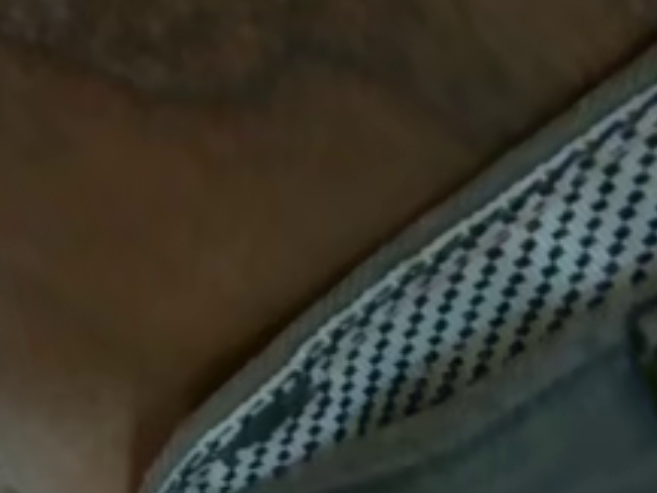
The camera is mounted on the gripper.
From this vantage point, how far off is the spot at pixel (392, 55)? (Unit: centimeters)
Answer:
6.6 cm from the camera.
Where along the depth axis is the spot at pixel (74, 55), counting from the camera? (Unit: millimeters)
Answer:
The spot at pixel (74, 55) sits about 61 mm away.
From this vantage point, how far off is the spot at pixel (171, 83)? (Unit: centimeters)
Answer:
It's about 6.3 cm away.
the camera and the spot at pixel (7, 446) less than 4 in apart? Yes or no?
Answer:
yes
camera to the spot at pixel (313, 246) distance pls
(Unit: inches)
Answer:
Around 2.8 in.
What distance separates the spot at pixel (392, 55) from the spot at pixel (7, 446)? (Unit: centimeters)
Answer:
It comes to 4.2 cm.
